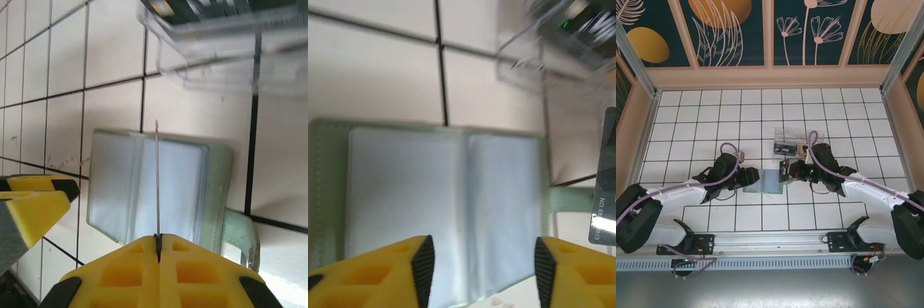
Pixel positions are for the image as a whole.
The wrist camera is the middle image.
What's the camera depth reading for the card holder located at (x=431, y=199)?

5.1 inches.

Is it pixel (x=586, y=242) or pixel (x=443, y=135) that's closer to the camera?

Pixel (x=443, y=135).

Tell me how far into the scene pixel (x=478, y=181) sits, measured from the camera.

5.9 inches.

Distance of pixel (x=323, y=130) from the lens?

4.3 inches.

